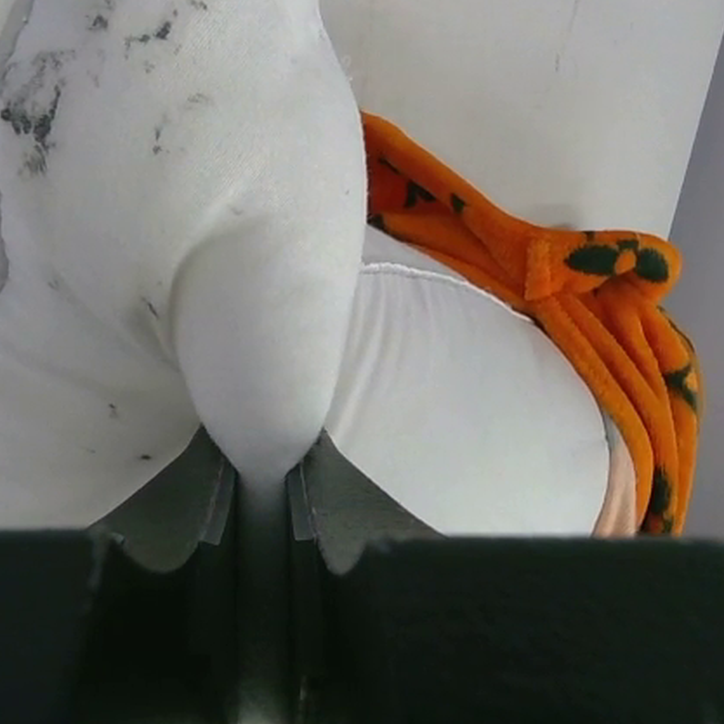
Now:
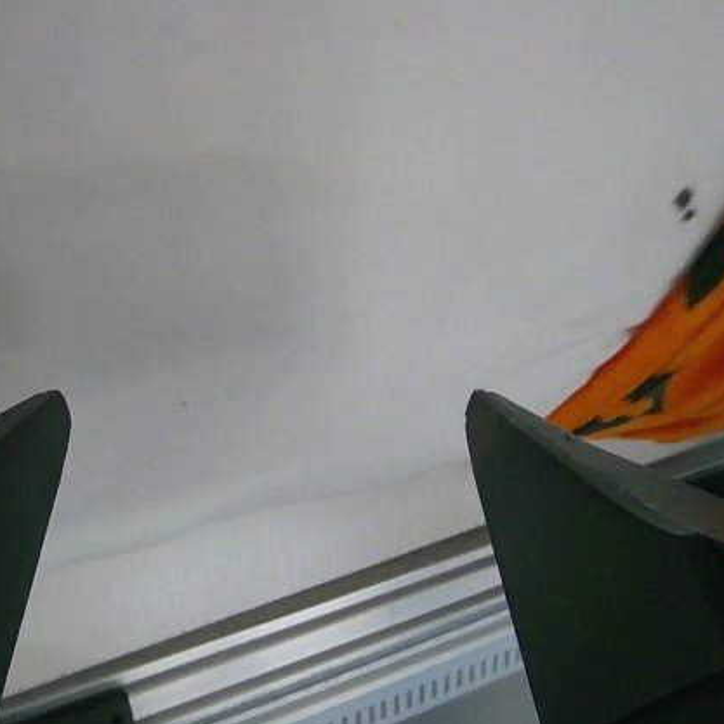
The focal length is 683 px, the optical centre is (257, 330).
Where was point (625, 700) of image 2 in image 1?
on the gripper
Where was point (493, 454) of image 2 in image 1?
on the gripper
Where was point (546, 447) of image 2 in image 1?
on the gripper
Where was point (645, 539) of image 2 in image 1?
on the gripper
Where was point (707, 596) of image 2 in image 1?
on the gripper
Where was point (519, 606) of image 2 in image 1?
on the gripper
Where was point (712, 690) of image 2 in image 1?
on the gripper
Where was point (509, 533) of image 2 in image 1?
on the gripper
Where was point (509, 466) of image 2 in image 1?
on the gripper
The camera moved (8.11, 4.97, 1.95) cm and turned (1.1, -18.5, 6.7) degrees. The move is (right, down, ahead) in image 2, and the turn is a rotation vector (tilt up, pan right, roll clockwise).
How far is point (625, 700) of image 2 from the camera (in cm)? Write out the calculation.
Match in image 1: it moves with the camera, so can't triangulate
Depth by eye ≈ 8.3 cm
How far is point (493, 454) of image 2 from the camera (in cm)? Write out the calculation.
Match in image 1: it moves with the camera, so can't triangulate
Depth by eye ≈ 13.3 cm
